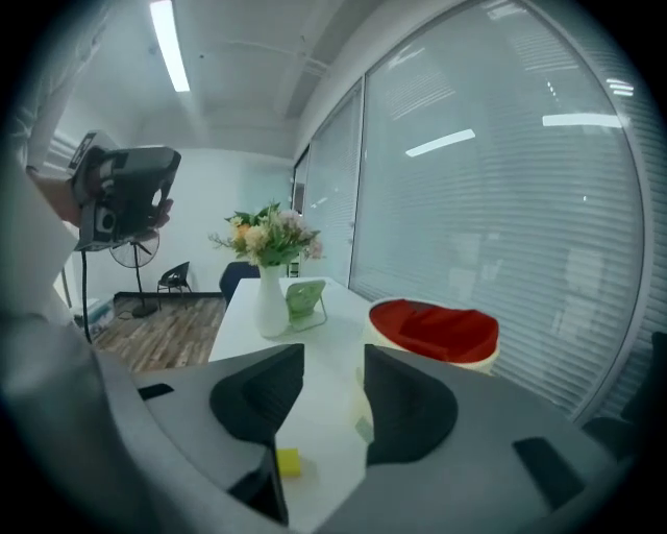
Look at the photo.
Which one is farther, camera-wise: the surface at (288, 213) or the surface at (290, 180)? Use a full sentence. Answer: From the camera's viewpoint, the farther of the surface at (288, 213) and the surface at (290, 180) is the surface at (290, 180).
Need to know the nearer one: the surface at (220, 231) or the surface at (363, 216). Use a full sentence. Answer: Of the surface at (220, 231) and the surface at (363, 216), nearest the camera position is the surface at (363, 216).
How far into the scene is the surface at (434, 243), counting from the camera? Use a full sentence. Answer: The distance from the camera to the surface at (434, 243) comes out to 48.3 centimetres.
What's the as-the-crow-flies distance from the surface at (290, 180) to the surface at (363, 216)? Use a full sentence. Answer: A string stretched from the surface at (290, 180) to the surface at (363, 216) would measure 227.0 centimetres.
What depth does the camera see the surface at (264, 224) at? Use a full sentence. Answer: The camera sees the surface at (264, 224) at a depth of 33.8 centimetres.
What's the distance from my viewpoint to the surface at (327, 186)? Use a full sentence. Answer: The scene depth at the surface at (327, 186) is 121.4 centimetres.
From the surface at (264, 224), how far is the surface at (327, 186)? Use a full sentence. Answer: The vector from the surface at (264, 224) to the surface at (327, 186) has a length of 105.5 centimetres.
